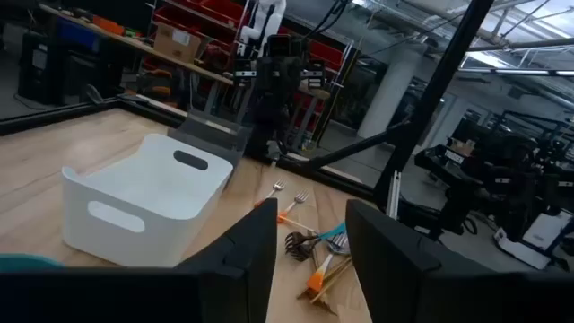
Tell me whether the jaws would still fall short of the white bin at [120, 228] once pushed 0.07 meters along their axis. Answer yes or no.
yes
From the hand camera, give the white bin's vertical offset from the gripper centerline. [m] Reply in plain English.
Roughly 0.101 meters down.
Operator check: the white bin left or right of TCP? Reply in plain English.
Left, judging by the image.
